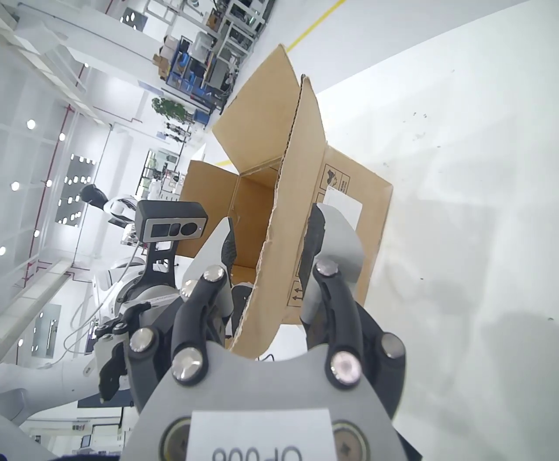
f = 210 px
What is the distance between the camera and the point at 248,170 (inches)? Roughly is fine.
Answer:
About 17 inches.
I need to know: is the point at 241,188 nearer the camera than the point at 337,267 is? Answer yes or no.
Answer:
no
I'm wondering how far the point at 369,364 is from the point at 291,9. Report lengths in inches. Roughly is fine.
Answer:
approx 167 inches
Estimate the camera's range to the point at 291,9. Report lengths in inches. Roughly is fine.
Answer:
Roughly 113 inches from the viewpoint.
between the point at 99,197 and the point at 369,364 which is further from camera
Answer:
The point at 99,197 is further.
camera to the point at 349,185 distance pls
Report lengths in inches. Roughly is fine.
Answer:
Depth: 11 inches.
